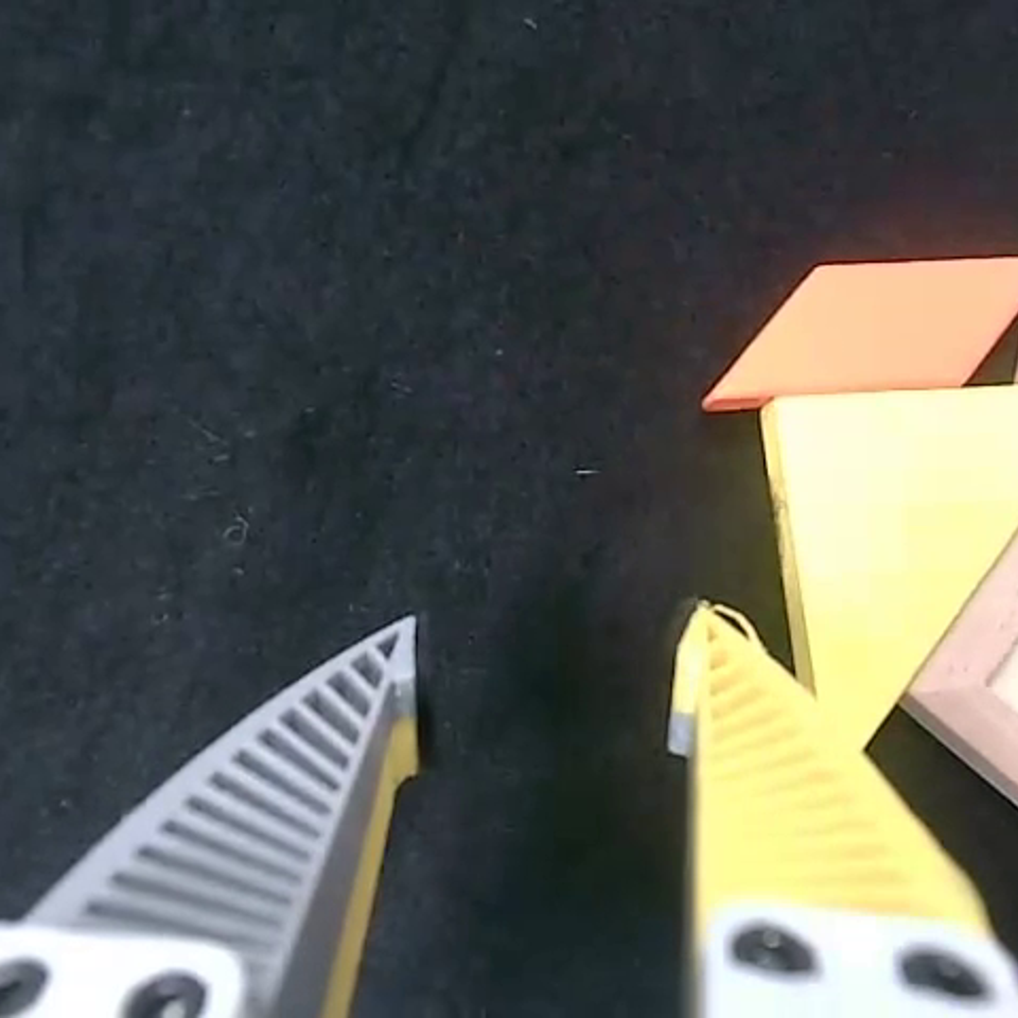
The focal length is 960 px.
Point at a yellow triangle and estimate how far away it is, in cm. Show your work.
Position in the image: (900, 488)
Opposite edges: (763, 411), (988, 568)
Span in the image = √((988 - 763)² + (568 - 411)²) = 274 px
Real span ≈ 4.9 cm
Depth = focal length · real span / span in the image = 960 · 4.9 / 274 = 17.2 cm
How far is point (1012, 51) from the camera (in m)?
0.201
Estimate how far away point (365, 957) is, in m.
0.158
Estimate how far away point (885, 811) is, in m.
0.096
